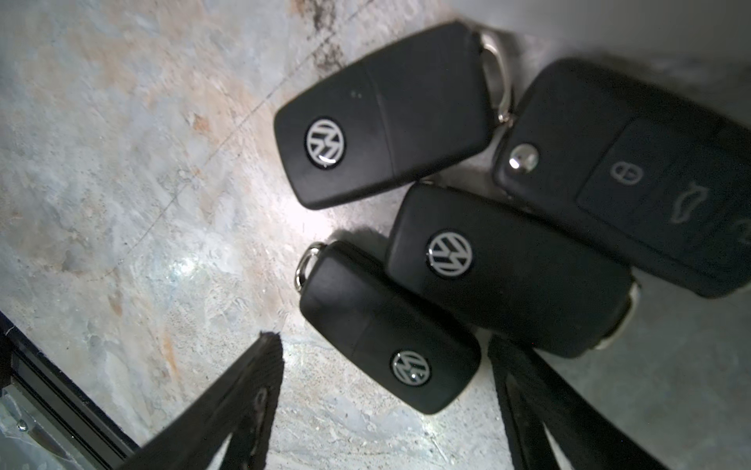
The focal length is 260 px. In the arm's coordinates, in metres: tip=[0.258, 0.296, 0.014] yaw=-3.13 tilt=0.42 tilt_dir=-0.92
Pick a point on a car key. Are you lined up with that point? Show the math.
Car key: at (390, 330)
Where the gripper would land: (379, 384)
Gap right in the picture ≈ 0.005 m
Gap up in the picture ≈ 0.022 m
Picture right, in the arm's axes = (cos(yaw), sin(yaw)) = (cos(-3.13), sin(-3.13)) = (-1.000, -0.012)
Picture up, in the arm's axes = (-sin(yaw), cos(yaw)) = (0.012, -1.000)
Move = gap right × picture right + gap up × picture up = 0.005 × (-1.000, -0.012) + 0.022 × (0.012, -1.000) = (-0.005, -0.022) m
Goal = tip + move = (0.258, 0.296) + (-0.005, -0.022) = (0.253, 0.274) m
Length of the move = √((-0.005)² + (-0.022)²) = 0.023 m
Lined up (within 0.02 m)? 0.023 ≥ 0.02, so no
